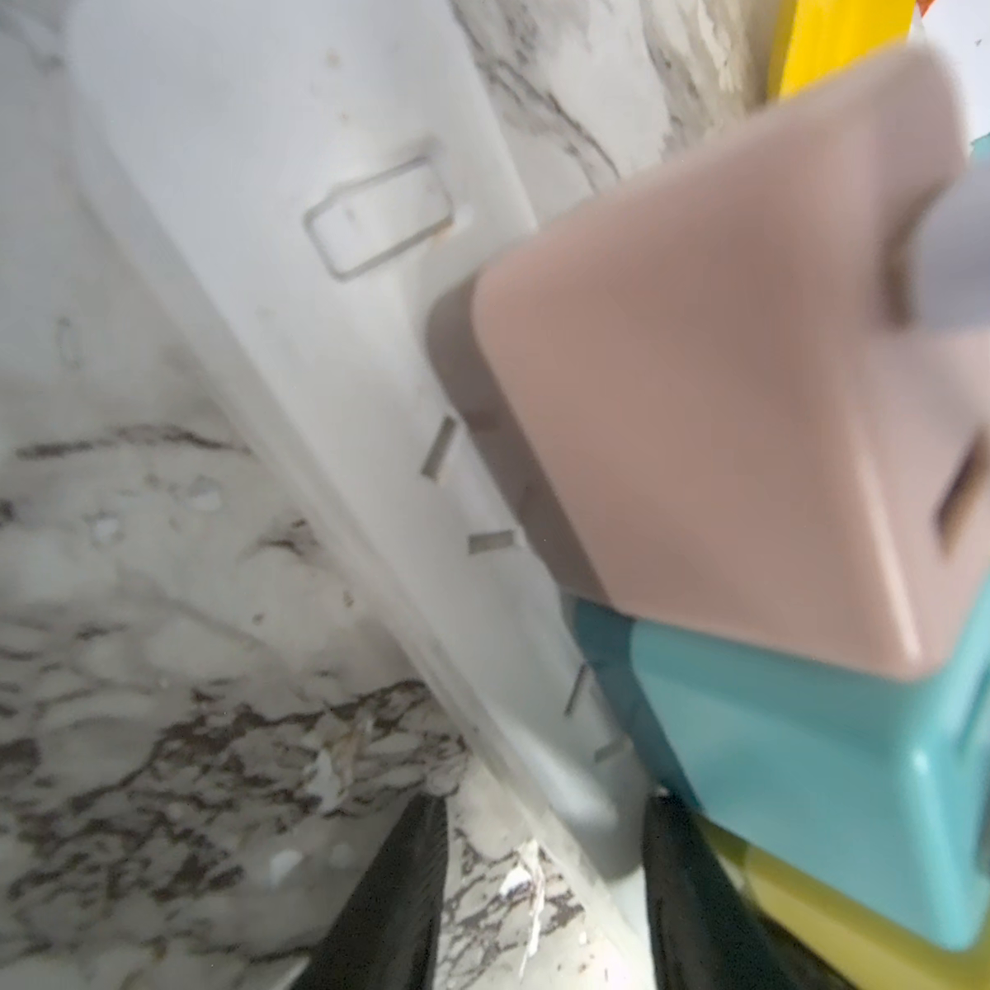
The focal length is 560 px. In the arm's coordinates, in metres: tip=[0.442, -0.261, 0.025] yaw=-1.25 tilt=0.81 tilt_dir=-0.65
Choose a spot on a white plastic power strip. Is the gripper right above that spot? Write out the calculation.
White plastic power strip: pixel (298, 173)
Spot straight below the gripper: (494, 790)
Offset right in the picture ≈ -0.034 m
Offset up in the picture ≈ 0.094 m
Picture right, in the arm's axes = (cos(yaw), sin(yaw)) = (cos(-1.25), sin(-1.25)) = (0.315, -0.949)
Picture up, in the arm's axes = (-sin(yaw), cos(yaw)) = (0.949, 0.315)
Move = offset right * picture right + offset up * picture up = -0.034 * (0.315, -0.949) + 0.094 * (0.949, 0.315) = (0.078, 0.062) m
New position = tip + move = (0.442, -0.261) + (0.078, 0.062) = (0.520, -0.199) m
Distance to move = sqrt(0.078^2 + 0.062^2) = 0.100 m
Lined up (within 0.02 m)? 0.100 >= 0.02, so no
